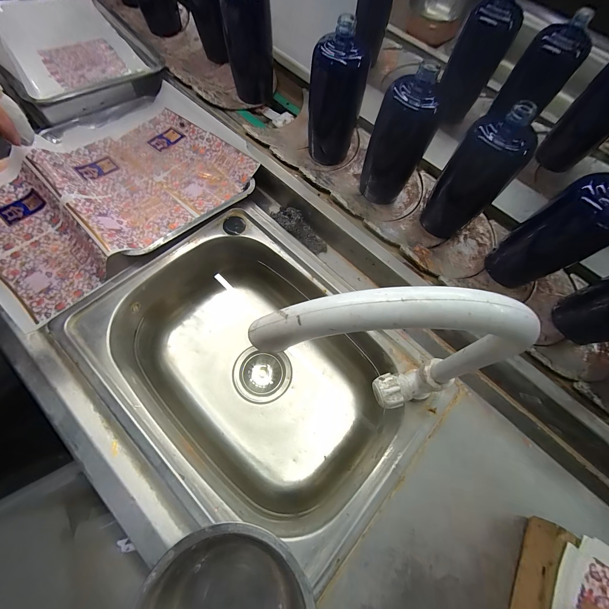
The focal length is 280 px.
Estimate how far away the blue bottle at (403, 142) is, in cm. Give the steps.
Edges: (427, 62), (379, 205)
Physical size: about 23.2 cm
Apparent size = sqrt((427 - 379)^2 + (205 - 62)^2) = 151 px
Distance from the camera = focal length * physical size / apparent size = 280 * 23.2 / 151 = 43.0 cm
